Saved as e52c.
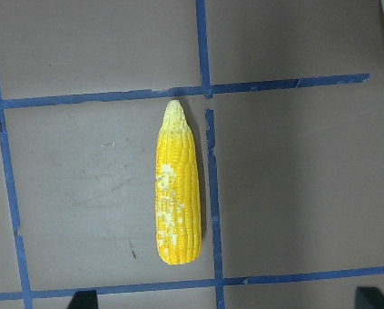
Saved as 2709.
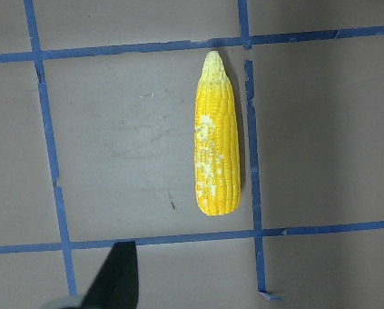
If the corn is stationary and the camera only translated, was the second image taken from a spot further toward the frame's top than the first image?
no
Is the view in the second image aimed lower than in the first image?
yes
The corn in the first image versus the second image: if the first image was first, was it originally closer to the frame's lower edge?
yes
